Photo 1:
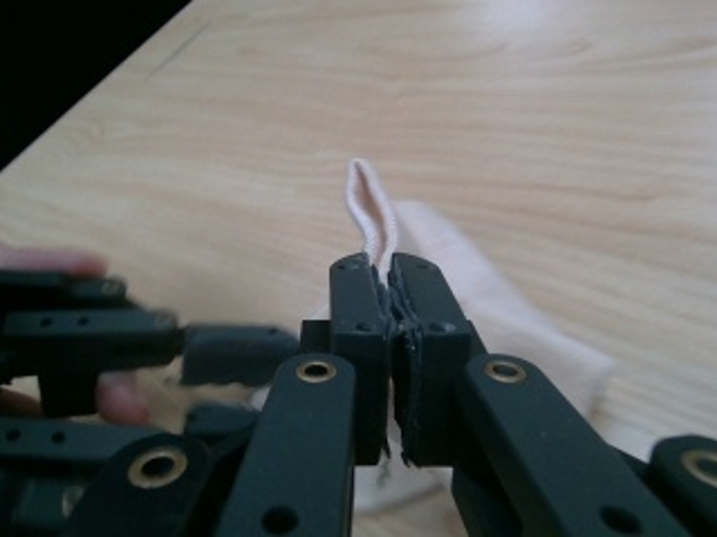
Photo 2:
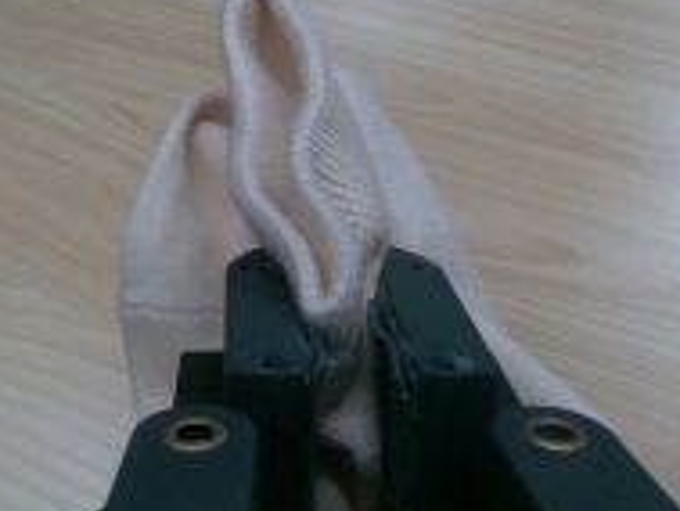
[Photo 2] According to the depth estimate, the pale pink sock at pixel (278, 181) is 107 millimeters from the camera.
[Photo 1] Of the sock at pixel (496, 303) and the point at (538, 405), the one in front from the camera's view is the point at (538, 405).
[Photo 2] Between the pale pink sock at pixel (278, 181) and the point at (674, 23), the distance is 304 millimeters.
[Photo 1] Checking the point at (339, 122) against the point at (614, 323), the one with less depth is the point at (614, 323).
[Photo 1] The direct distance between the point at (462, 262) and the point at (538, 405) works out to 119 millimeters.
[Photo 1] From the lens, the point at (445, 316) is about 82 millimeters away.
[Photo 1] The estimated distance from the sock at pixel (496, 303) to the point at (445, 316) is 92 millimeters.
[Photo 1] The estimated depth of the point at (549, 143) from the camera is 208 millimeters.
